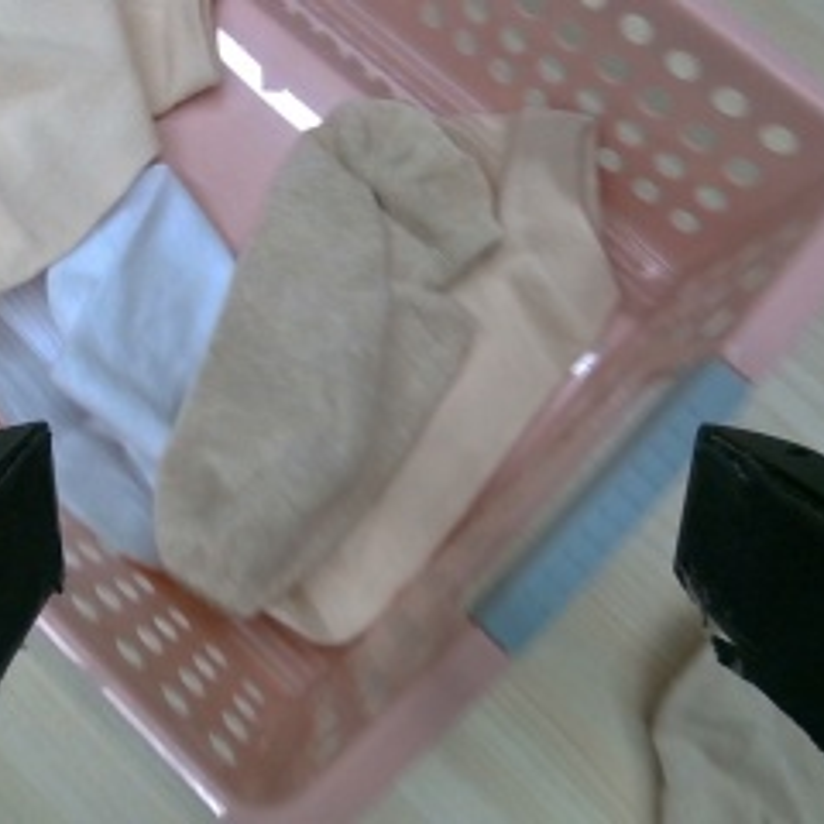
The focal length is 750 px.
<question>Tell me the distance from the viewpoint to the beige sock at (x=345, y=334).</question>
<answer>23.3 centimetres.</answer>
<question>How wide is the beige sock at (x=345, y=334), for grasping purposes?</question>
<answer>7.2 centimetres.</answer>
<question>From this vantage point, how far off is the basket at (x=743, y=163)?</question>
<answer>19.7 centimetres.</answer>
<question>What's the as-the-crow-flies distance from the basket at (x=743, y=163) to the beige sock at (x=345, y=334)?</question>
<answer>11.8 centimetres.</answer>
